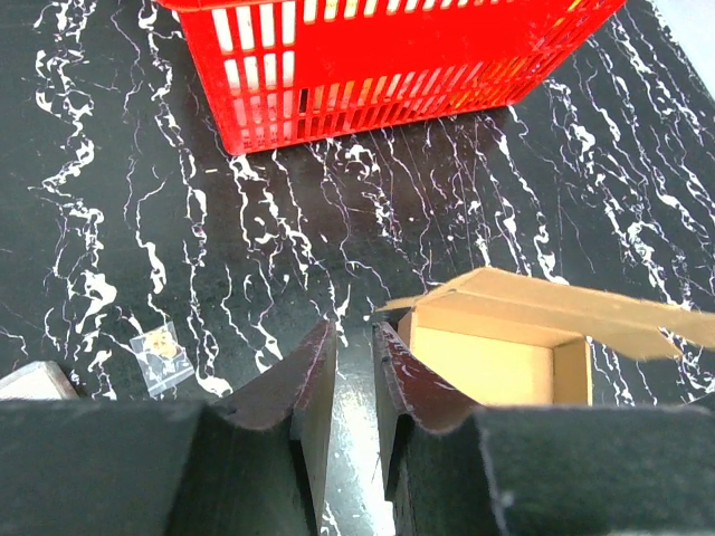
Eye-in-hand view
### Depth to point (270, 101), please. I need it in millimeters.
389 mm.

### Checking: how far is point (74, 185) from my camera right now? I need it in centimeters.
42.9 cm.

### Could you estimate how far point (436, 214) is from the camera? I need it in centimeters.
49.7 cm.

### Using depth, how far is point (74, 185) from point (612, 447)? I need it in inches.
20.0 in.

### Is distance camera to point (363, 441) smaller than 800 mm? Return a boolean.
True

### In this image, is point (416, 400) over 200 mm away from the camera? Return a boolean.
False

